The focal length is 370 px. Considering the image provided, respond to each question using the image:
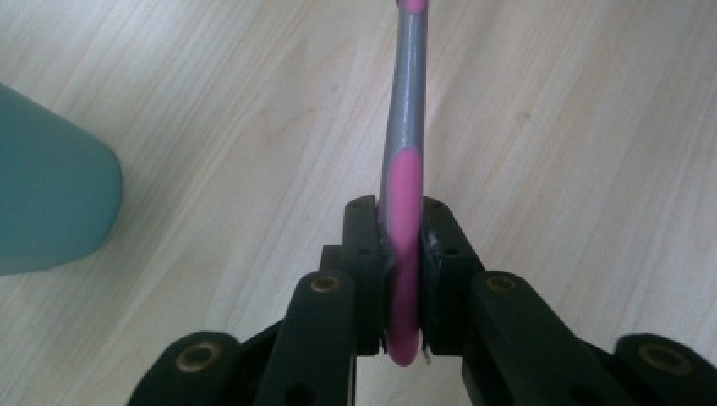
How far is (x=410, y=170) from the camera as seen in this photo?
7.1cm

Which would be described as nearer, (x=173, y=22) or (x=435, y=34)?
(x=435, y=34)

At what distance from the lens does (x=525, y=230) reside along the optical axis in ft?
0.494

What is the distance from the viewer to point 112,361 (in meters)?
0.165

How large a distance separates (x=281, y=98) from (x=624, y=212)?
0.515 feet

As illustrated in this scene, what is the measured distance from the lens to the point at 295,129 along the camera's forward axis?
0.173m

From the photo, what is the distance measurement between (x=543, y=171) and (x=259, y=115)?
13.1 centimetres

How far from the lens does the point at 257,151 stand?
17.4cm

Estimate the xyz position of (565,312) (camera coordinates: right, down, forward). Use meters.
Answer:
(0.081, 0.043, 0.143)

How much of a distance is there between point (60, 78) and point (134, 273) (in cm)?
11.9

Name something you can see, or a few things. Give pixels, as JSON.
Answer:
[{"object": "pink handle", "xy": [405, 127]}]

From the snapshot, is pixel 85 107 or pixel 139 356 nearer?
pixel 139 356

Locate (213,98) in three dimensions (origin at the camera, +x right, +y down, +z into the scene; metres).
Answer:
(-0.072, -0.052, 0.183)

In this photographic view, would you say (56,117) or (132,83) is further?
(132,83)

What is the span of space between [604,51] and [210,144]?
0.184m

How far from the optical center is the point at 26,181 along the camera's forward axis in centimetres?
13.0

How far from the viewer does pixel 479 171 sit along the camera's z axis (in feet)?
0.516

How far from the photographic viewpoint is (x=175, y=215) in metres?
0.173
